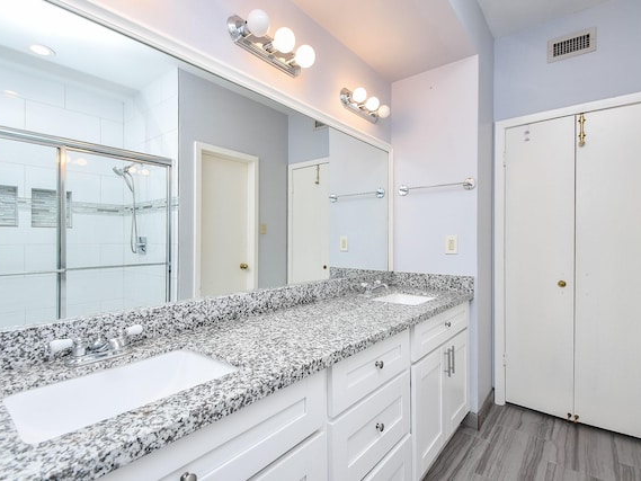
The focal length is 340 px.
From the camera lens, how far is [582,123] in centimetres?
215

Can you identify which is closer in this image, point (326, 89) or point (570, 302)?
point (326, 89)

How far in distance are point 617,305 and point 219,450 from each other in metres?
2.41

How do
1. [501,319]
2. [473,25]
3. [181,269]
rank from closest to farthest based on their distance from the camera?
1. [181,269]
2. [473,25]
3. [501,319]

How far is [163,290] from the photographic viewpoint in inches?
45.4

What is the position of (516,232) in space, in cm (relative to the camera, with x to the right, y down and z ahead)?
(136, -5, 238)

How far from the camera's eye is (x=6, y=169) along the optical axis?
83 cm

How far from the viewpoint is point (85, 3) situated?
0.90 m

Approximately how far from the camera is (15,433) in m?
0.56

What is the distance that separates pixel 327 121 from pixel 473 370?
5.88 ft

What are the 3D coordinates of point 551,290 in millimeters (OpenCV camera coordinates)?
(1522, 327, 2262)

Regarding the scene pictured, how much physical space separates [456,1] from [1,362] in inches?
90.7

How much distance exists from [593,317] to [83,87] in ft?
9.20

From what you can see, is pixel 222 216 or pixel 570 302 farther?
pixel 570 302

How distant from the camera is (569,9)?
2.17m

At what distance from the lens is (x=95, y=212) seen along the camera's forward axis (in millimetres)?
994

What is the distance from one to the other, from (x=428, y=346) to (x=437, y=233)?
2.96ft

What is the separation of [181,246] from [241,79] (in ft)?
2.31

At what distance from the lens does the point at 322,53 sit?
5.86 feet

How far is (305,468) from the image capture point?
2.96ft

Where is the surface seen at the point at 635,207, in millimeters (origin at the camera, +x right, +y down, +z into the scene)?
(1827, -190, 2000)

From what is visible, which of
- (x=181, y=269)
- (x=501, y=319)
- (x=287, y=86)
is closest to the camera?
(x=181, y=269)

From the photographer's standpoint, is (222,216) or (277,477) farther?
(222,216)
